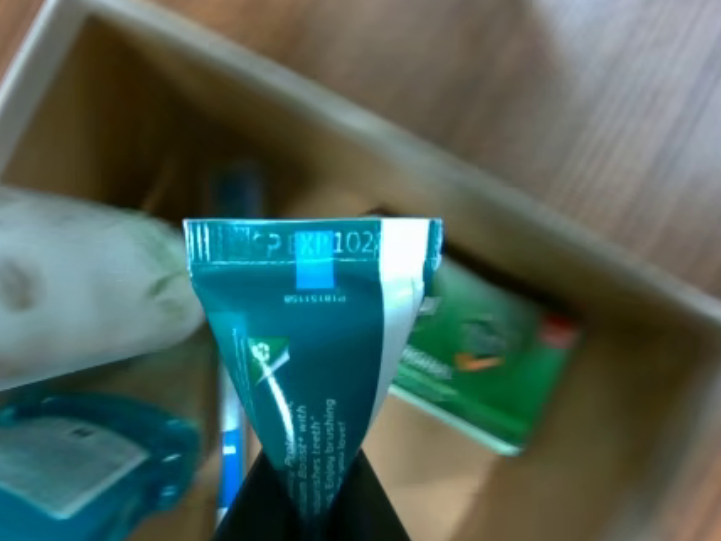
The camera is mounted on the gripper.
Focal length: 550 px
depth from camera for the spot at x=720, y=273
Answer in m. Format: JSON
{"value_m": 0.229}

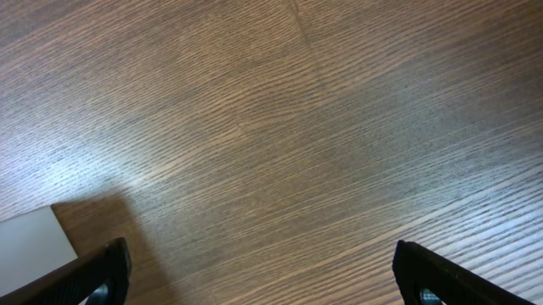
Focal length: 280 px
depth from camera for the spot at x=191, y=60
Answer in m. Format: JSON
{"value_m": 0.221}

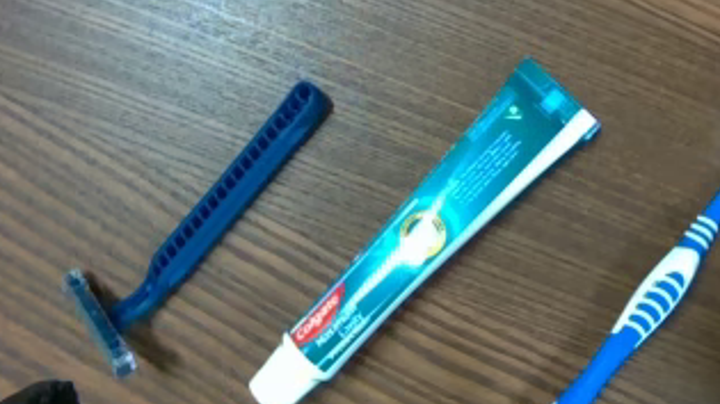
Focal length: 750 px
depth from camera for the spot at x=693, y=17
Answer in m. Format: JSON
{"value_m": 0.242}

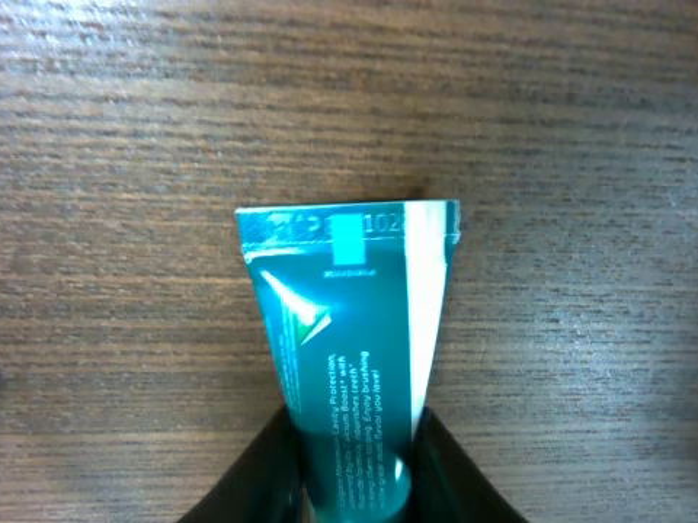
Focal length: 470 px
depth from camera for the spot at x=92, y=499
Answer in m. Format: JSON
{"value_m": 0.103}

